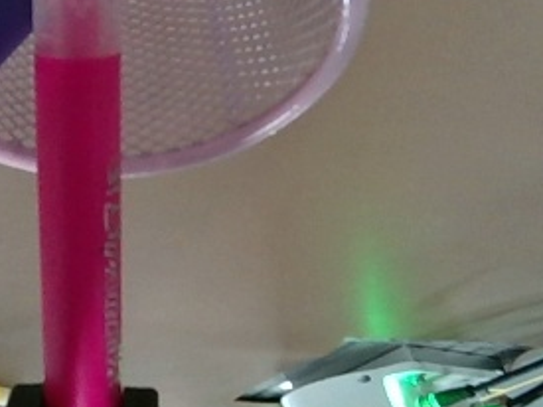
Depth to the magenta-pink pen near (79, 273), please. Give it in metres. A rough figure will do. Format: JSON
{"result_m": 0.12}
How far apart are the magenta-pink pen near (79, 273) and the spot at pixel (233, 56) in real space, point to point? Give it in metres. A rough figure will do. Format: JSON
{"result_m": 0.06}
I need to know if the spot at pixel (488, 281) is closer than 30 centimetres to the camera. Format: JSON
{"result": false}
